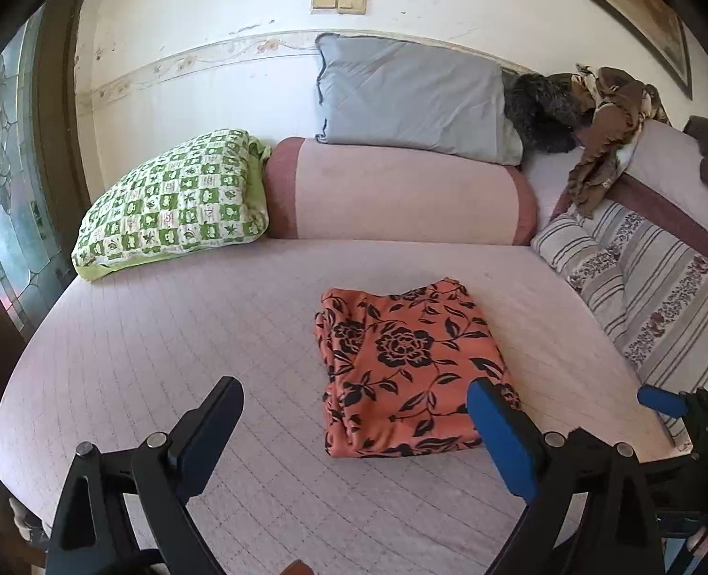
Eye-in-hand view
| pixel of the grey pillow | column 416, row 103 |
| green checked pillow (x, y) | column 172, row 207 |
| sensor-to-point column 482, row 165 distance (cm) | 72 |
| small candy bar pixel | small candy bar not visible |
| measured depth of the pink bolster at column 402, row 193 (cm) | 68 |
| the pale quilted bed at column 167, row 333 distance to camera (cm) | 36 |
